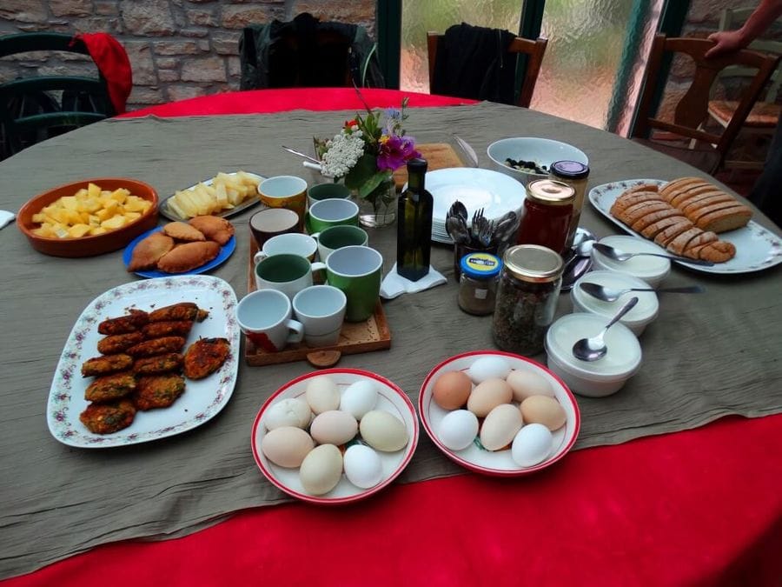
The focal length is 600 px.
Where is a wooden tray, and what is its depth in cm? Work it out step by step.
Position in the image: (317, 356)
Opposite edges: (246, 336), (390, 342)
Size in the image = √((390 - 246)² + (342 - 336)²) = 144 px
Actual size ≈ 21.0 cm
Distance from the camera = focal length × actual size / size in the image = 600 × 21.0 / 144 = 87.5 cm
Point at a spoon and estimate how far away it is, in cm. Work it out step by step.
Position in the image: (619, 293)
Opposite edges: (581, 289), (705, 290)
Size in the image = √((705 - 581)² + (290 - 289)²) = 124 px
Actual size ≈ 18.1 cm
Distance from the camera = focal length × actual size / size in the image = 600 × 18.1 / 124 = 87.6 cm
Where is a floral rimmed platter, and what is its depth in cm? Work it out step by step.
Position in the image: (195, 390)
Opposite edges: (49, 429), (235, 298)
Size in the image = √((235 - 49)² + (429 - 298)²) = 228 px
Actual size ≈ 30.9 cm
Distance from the camera = focal length × actual size / size in the image = 600 × 30.9 / 228 = 81.3 cm
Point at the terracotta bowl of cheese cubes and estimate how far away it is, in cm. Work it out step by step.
Position in the image: (88, 216)
Opposite edges: (20, 230), (155, 203)
Size in the image = √((155 - 20)² + (230 - 203)²) = 138 px
Actual size ≈ 25.5 cm
Distance from the camera = focal length × actual size / size in the image = 600 × 25.5 / 138 = 110.9 cm
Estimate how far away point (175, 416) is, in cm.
76.6
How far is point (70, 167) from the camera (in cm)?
134.2
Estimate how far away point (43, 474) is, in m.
0.71
